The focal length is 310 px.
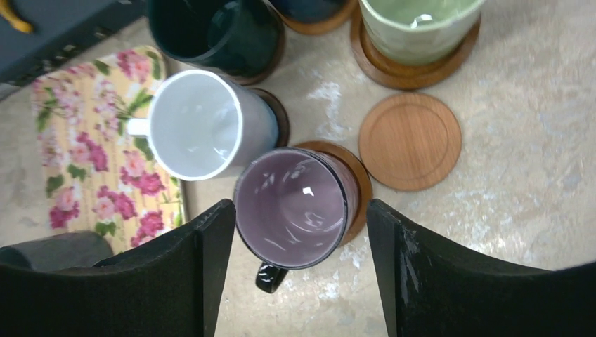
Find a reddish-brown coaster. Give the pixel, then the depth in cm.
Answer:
(360, 177), 29.0 cm

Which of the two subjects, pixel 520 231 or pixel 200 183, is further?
pixel 200 183

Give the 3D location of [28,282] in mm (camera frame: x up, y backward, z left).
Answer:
(-15, -42, 38)

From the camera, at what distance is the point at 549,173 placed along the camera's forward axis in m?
0.254

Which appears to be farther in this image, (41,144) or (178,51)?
(41,144)

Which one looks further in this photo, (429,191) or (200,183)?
(200,183)

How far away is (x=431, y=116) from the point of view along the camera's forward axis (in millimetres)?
272

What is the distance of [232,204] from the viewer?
0.143m

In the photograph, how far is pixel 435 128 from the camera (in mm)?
272

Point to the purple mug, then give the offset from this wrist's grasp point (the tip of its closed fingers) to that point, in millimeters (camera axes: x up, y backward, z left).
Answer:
(288, 182), offset (6, -151, 13)

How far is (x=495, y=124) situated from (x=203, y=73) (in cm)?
24.8

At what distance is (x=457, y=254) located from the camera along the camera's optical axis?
0.080 metres

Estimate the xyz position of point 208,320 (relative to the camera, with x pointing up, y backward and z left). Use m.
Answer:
(-0.053, -0.109, 0.034)

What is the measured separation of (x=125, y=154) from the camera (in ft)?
1.237

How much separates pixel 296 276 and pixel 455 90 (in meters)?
0.240

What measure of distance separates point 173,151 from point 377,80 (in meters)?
0.194

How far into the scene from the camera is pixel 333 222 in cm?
29.8

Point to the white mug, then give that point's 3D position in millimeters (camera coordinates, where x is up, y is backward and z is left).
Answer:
(197, 126), at (46, -300, 105)

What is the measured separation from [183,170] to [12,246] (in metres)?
0.229

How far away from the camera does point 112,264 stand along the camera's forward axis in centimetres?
7.3
